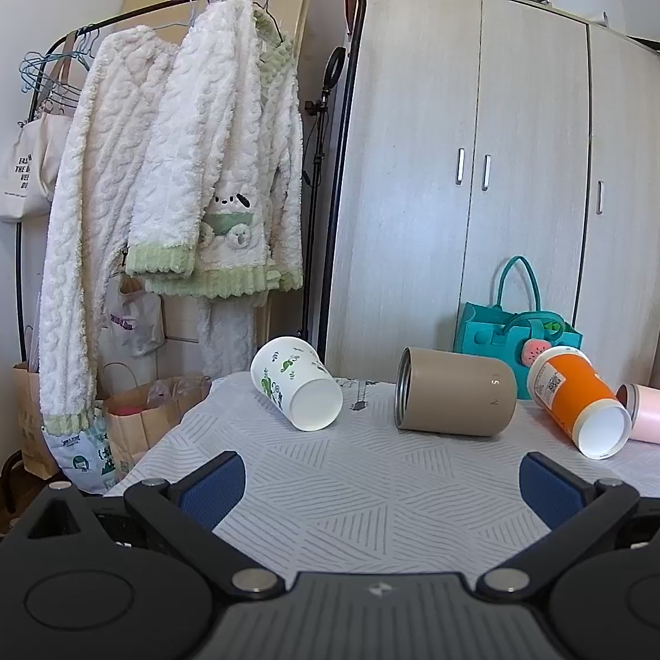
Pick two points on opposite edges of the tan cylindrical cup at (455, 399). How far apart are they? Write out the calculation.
Physical size ~ 7.2 cm
Opposite edges: (452, 433), (460, 354)
Size in pixels = sqrt((460 - 452)**2 + (433 - 354)**2) = 79 px
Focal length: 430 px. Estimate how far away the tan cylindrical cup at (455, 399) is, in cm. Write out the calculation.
Depth = focal length * physical size / size in pixels = 430 * 7.2 / 79 = 39.2 cm
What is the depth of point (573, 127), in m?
1.01
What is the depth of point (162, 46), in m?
0.69
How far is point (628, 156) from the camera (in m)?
1.04
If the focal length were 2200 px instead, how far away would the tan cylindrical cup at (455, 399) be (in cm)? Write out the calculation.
Depth = focal length * physical size / size in pixels = 2200 * 7.2 / 79 = 200.5 cm
